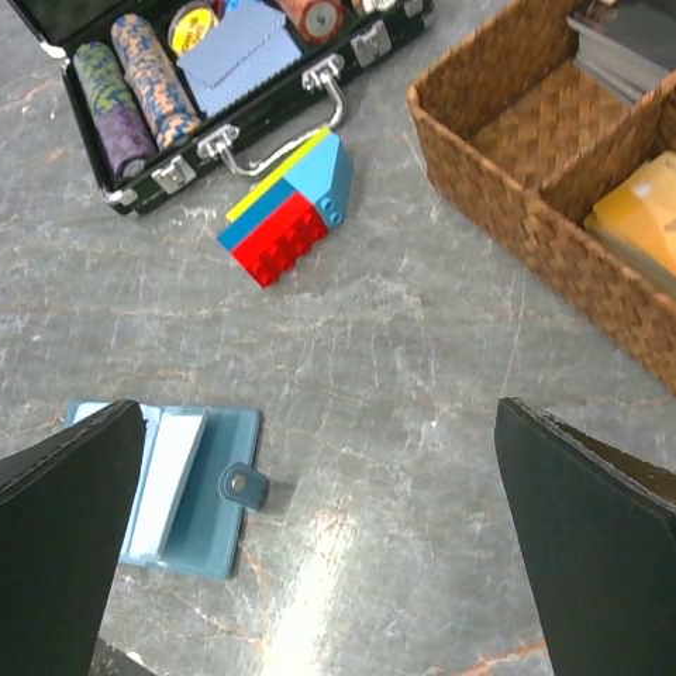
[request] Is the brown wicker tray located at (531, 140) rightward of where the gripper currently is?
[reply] Yes
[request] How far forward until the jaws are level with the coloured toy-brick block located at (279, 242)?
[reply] Around 23.0 centimetres to go.
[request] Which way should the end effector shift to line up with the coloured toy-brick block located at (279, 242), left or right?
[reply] I'd say left.
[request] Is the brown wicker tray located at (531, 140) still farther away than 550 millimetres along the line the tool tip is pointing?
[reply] No
